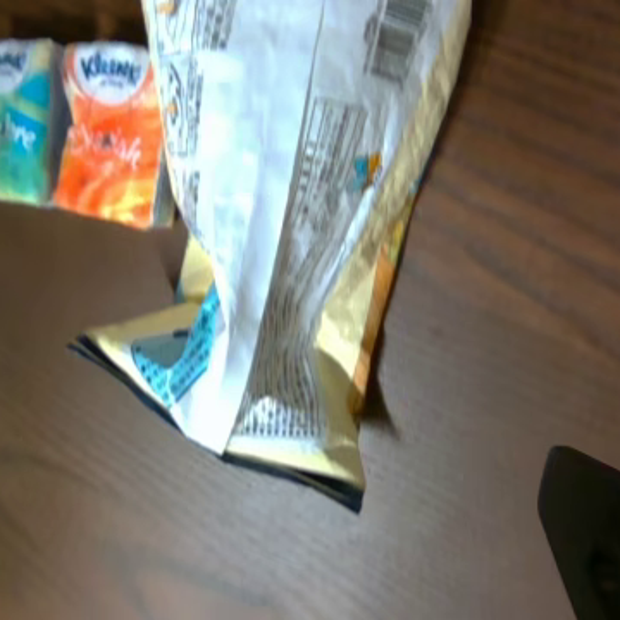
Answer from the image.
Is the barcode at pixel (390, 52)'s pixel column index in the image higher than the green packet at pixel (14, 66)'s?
yes
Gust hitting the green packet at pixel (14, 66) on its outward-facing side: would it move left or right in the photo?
right
